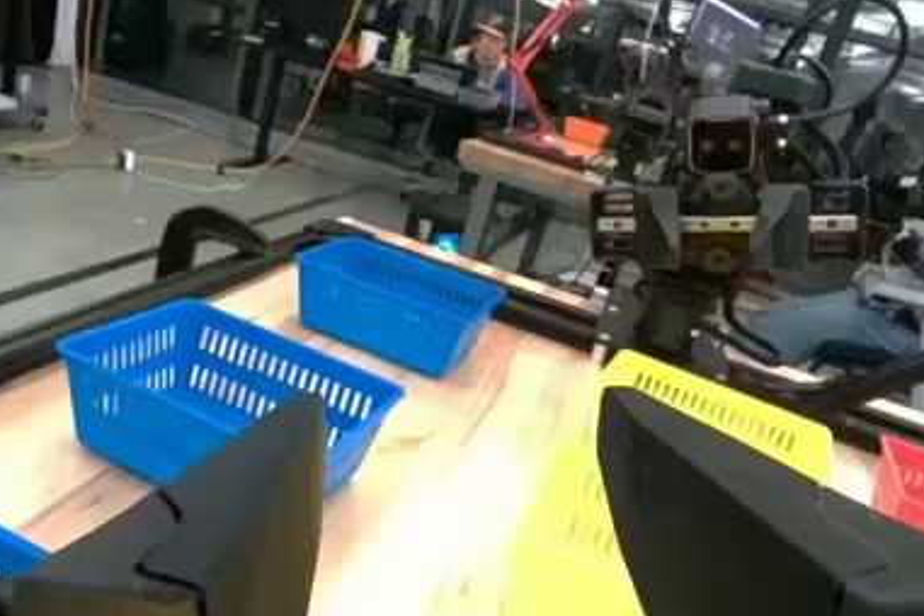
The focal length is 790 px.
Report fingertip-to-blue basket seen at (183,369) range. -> About 15.5 inches
